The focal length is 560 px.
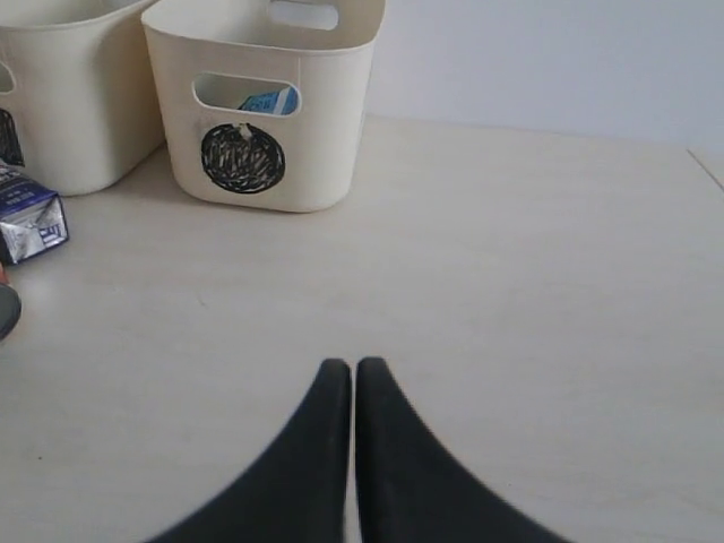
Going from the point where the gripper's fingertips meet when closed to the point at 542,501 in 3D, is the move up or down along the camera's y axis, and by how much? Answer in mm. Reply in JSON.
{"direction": "down", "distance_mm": 97}

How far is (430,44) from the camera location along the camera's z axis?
613 millimetres

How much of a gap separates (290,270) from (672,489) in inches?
10.74

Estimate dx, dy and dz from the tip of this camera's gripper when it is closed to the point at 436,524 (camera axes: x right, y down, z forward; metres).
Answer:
(0.009, -0.001, -0.058)

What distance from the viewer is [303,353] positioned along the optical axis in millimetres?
353

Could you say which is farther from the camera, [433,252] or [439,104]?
[439,104]

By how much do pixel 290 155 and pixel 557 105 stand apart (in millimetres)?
359

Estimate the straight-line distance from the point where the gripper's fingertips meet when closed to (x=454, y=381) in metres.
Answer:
0.24

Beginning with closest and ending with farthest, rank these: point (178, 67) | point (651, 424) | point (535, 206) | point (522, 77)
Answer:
1. point (651, 424)
2. point (178, 67)
3. point (535, 206)
4. point (522, 77)

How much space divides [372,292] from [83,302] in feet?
0.65

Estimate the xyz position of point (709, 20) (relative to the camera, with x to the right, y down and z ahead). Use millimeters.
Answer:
(358, -233, 576)

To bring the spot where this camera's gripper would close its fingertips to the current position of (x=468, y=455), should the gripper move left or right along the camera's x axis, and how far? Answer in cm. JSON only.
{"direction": "right", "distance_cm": 5.9}

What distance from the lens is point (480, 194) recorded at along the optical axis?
1.759 ft

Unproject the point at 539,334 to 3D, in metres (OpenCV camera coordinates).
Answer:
(0.123, 0.059, 0.384)

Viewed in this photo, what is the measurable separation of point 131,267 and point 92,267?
27mm

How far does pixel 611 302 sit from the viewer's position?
41.9cm

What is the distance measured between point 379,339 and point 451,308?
64 millimetres

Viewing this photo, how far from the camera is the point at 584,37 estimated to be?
59.6cm

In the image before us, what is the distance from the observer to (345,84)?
0.41 meters

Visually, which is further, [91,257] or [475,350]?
[91,257]

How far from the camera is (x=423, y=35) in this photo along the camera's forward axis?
0.61m

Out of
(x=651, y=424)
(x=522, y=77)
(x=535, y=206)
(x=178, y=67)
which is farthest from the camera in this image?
(x=522, y=77)

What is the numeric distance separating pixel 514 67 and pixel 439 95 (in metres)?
0.09

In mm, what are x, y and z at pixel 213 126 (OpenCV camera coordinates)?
(-113, -93, 429)

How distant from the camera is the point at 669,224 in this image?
51.7 cm

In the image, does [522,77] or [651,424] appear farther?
[522,77]

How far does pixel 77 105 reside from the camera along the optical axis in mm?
426
